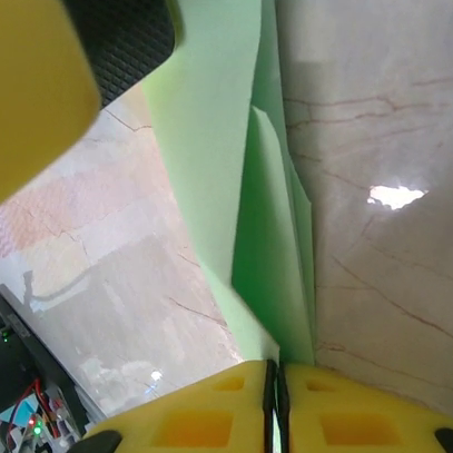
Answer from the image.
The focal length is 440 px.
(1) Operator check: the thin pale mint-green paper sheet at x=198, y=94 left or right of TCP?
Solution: Left.
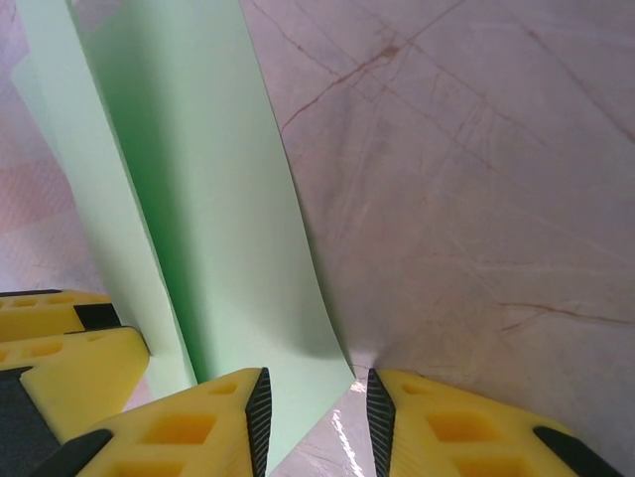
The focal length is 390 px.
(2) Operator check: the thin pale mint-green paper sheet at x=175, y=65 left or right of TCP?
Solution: Left.
